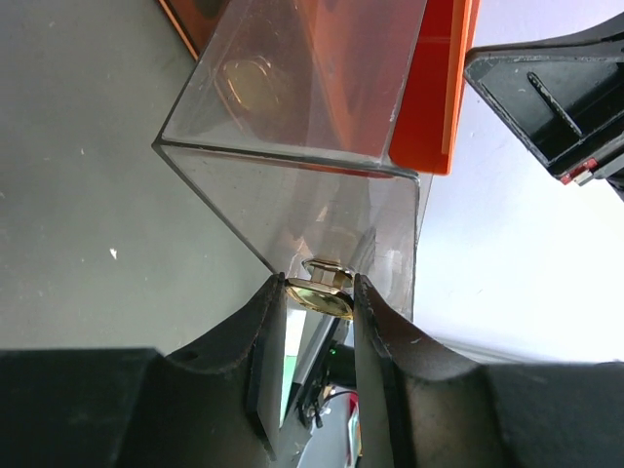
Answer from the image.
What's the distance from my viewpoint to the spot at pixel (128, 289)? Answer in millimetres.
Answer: 201 mm
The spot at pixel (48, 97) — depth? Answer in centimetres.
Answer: 14.7 cm
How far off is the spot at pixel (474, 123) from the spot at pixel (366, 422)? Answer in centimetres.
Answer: 62.8 cm
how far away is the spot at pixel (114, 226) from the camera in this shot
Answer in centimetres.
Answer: 18.6 cm
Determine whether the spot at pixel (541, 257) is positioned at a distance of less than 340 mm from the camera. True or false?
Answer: false
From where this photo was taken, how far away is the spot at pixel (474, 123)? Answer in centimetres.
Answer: 62.4 cm
